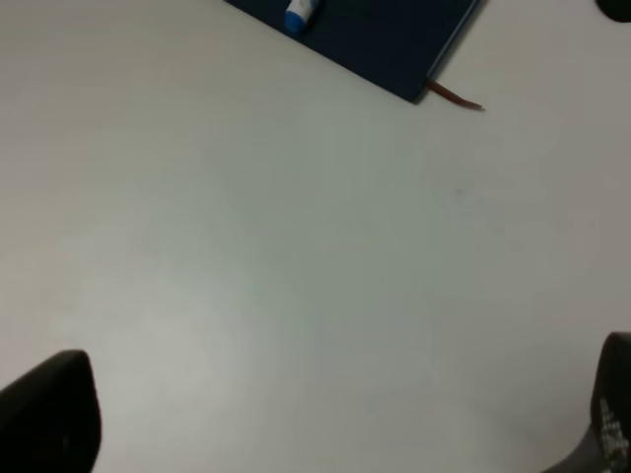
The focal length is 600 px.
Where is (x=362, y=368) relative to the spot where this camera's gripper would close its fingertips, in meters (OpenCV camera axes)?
(0.025, 0.057, 0.283)

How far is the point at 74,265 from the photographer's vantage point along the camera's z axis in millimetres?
448

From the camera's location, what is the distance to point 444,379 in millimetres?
399

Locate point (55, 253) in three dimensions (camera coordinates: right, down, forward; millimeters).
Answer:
(-198, 10, 452)

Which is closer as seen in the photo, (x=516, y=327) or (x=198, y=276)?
(x=516, y=327)

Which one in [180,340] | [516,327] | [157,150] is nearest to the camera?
[516,327]

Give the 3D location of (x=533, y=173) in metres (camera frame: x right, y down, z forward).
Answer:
(0.148, -0.046, 0.418)

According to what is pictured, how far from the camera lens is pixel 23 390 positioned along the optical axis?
0.104 m

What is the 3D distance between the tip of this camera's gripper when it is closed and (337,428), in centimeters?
29.3

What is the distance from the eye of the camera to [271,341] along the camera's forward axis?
0.418 m

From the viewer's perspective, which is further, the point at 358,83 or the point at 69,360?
the point at 358,83

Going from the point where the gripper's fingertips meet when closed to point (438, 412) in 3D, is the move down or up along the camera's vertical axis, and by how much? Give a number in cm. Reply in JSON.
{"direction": "down", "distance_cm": 8.3}

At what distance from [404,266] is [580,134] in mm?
153

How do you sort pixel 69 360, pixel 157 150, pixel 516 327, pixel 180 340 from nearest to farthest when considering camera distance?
pixel 69 360, pixel 516 327, pixel 180 340, pixel 157 150

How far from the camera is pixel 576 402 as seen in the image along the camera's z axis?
1.266 feet

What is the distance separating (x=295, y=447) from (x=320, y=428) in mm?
21

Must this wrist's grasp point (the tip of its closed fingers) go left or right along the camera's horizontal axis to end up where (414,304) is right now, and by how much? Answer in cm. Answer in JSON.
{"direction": "right", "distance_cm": 6.1}

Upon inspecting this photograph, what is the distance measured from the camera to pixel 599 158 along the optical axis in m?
0.415

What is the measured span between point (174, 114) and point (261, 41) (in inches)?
3.44

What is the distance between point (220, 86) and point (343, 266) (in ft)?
0.555

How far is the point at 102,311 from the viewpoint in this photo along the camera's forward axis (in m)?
0.439

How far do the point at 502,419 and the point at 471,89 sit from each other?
0.753 feet

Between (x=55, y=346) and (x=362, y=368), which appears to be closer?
(x=362, y=368)

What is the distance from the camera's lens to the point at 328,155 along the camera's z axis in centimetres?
43.8

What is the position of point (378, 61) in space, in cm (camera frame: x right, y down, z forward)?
(4.1, -12.9, 43.2)

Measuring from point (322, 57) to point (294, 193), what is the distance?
0.107 m

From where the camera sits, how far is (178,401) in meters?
0.418
